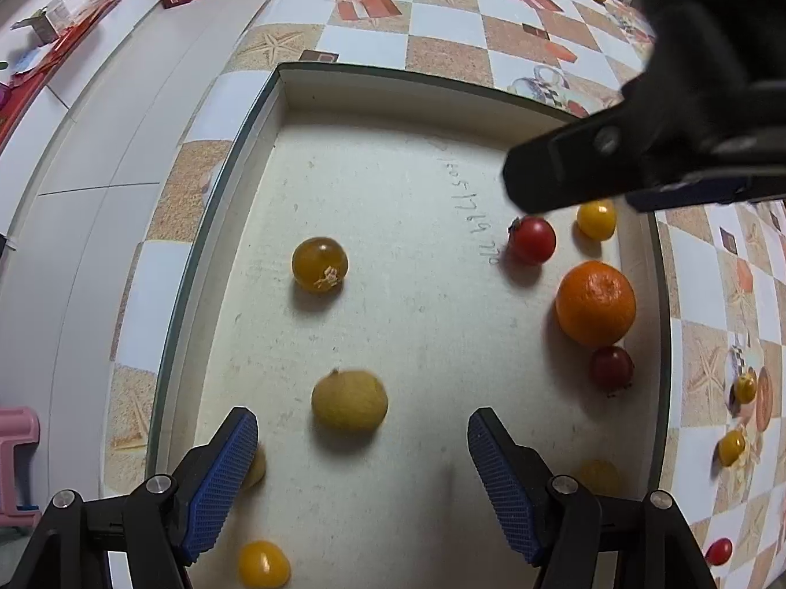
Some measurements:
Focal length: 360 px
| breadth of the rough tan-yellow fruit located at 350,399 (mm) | 28 |
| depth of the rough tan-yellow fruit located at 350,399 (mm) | 124 |
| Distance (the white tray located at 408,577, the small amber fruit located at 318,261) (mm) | 143 |
